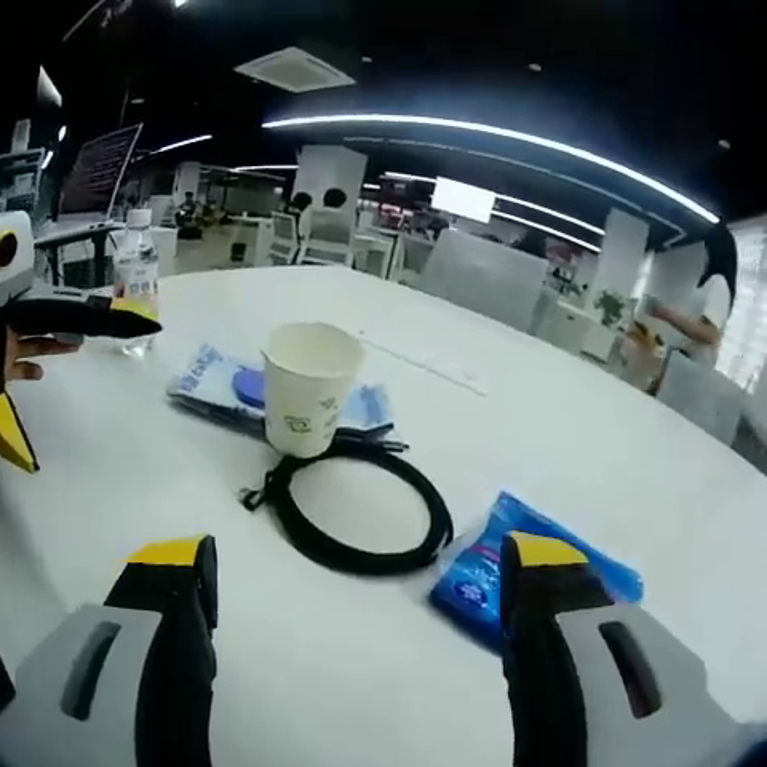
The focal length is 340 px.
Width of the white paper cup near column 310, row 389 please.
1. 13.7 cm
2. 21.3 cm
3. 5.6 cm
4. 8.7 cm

3. 5.6 cm

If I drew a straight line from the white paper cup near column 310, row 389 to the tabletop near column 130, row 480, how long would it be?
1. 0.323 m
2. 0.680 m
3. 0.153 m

3. 0.153 m

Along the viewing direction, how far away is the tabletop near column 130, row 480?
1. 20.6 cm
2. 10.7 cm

1. 20.6 cm

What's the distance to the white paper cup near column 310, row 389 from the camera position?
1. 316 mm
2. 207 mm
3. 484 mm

2. 207 mm

